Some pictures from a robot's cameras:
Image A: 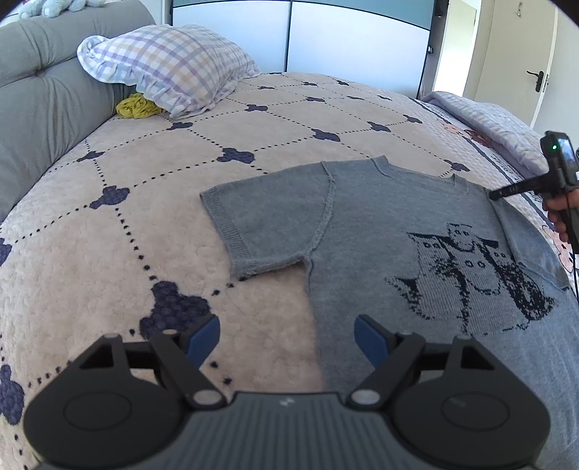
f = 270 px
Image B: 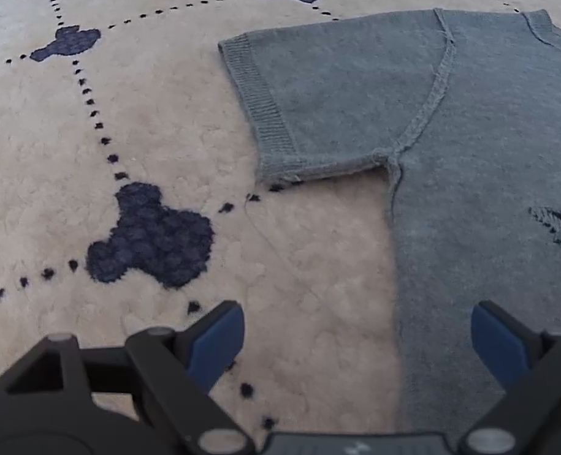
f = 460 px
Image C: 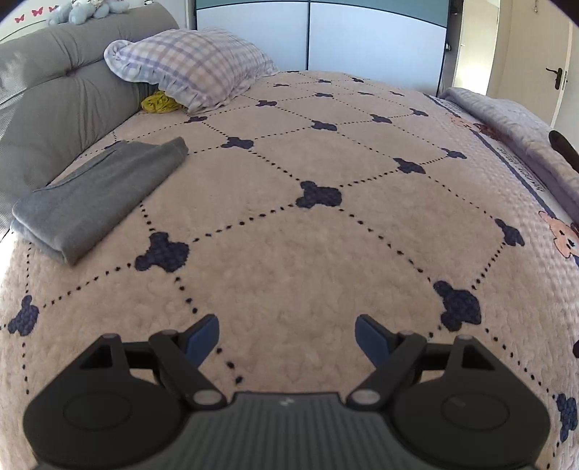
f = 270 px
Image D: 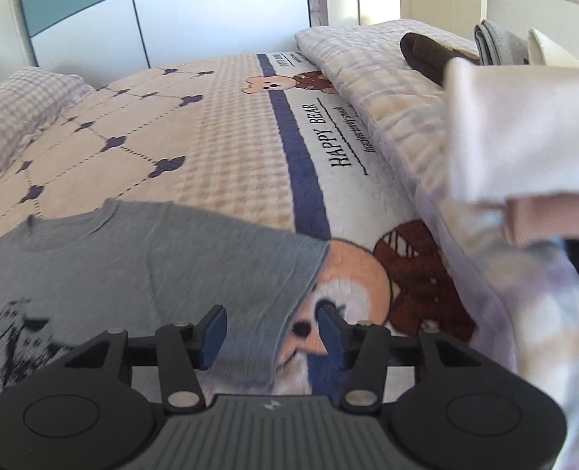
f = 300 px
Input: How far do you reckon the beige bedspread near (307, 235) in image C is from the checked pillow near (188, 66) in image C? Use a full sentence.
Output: A string stretched from the beige bedspread near (307, 235) in image C to the checked pillow near (188, 66) in image C would measure 25.4 in.
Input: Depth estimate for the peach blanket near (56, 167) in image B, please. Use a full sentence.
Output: The depth of the peach blanket near (56, 167) in image B is 9.4 in.
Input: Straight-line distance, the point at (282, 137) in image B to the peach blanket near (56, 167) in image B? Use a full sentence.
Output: The Euclidean distance from the point at (282, 137) in image B to the peach blanket near (56, 167) in image B measures 5.2 in.
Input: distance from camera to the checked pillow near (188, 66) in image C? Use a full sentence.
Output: Seen from the camera, the checked pillow near (188, 66) in image C lies at a depth of 22.7 in.
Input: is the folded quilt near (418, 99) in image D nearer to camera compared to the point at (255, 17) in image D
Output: yes
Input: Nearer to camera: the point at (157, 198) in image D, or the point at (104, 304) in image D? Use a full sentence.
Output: Weighing the point at (157, 198) in image D against the point at (104, 304) in image D for camera distance, the nearer is the point at (104, 304) in image D.
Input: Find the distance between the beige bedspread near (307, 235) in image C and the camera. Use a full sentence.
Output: The beige bedspread near (307, 235) in image C lies at roughly 11.5 in from the camera.
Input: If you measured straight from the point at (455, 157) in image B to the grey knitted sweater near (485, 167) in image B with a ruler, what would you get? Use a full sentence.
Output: The point at (455, 157) in image B and the grey knitted sweater near (485, 167) in image B are 0.7 in apart.
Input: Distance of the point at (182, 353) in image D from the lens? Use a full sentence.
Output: The image puts the point at (182, 353) in image D at a depth of 2.9 in.
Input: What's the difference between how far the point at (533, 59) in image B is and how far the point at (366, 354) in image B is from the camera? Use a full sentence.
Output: The front-to-back separation from the point at (366, 354) in image B back to the point at (533, 59) in image B is 5.4 in.
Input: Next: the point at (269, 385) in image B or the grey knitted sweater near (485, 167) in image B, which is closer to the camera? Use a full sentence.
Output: Of the two, the point at (269, 385) in image B and the grey knitted sweater near (485, 167) in image B, the one nearest the camera is the point at (269, 385) in image B.
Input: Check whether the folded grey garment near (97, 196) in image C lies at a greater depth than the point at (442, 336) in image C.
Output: yes
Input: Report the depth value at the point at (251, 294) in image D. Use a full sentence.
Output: Looking through the camera, the point at (251, 294) in image D is about 9.2 in away.
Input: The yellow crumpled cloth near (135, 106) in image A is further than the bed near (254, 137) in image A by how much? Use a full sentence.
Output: The camera's distance to the yellow crumpled cloth near (135, 106) in image A is greater than its distance to the bed near (254, 137) in image A by 3.1 in.
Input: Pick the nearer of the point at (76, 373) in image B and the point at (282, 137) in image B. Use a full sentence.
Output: For the point at (76, 373) in image B versus the point at (282, 137) in image B, closer to the camera is the point at (76, 373) in image B.
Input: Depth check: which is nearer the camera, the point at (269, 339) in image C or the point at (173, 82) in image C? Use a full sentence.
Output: Between the point at (269, 339) in image C and the point at (173, 82) in image C, the one closer to the camera is the point at (269, 339) in image C.
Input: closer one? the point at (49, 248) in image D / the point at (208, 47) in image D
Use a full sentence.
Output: Of the two, the point at (49, 248) in image D and the point at (208, 47) in image D, the one nearest the camera is the point at (49, 248) in image D.
